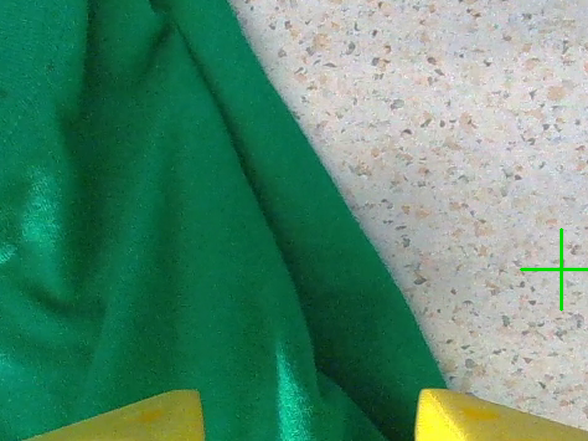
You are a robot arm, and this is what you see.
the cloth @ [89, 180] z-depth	14.8 cm.
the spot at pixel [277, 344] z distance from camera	13.7 cm.
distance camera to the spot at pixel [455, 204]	13.5 cm.
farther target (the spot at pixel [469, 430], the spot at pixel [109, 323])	The spot at pixel [109, 323].
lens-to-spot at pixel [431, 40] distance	13.4 cm.
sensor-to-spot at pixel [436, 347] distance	13.8 cm.
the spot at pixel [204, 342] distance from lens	13.9 cm.
